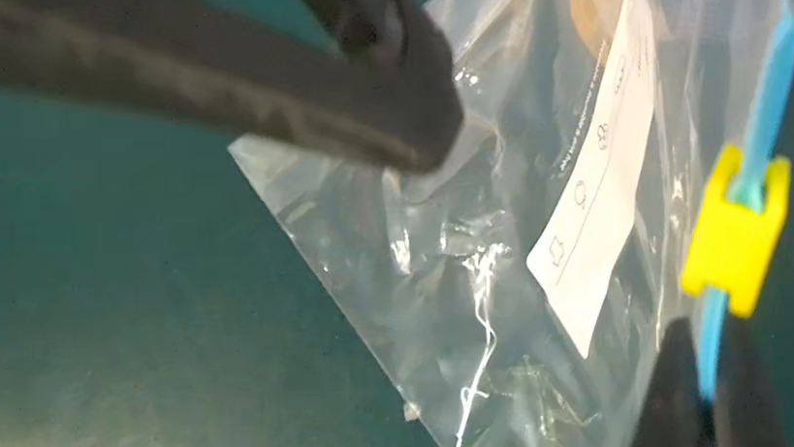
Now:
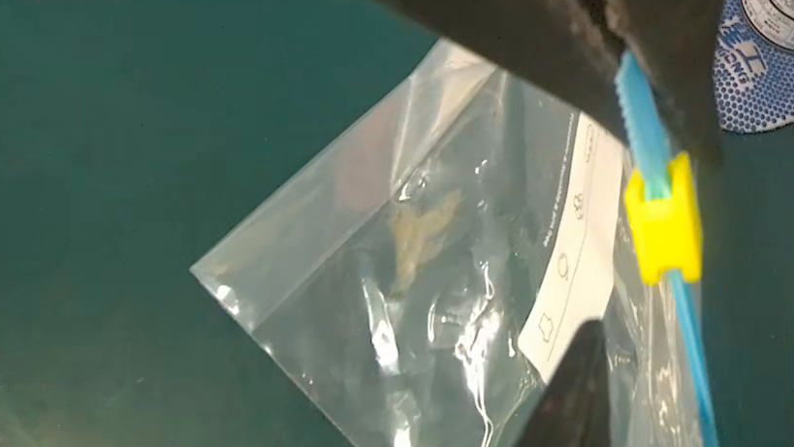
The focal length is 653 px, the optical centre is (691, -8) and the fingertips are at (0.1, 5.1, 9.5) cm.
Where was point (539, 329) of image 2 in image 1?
[550, 252]
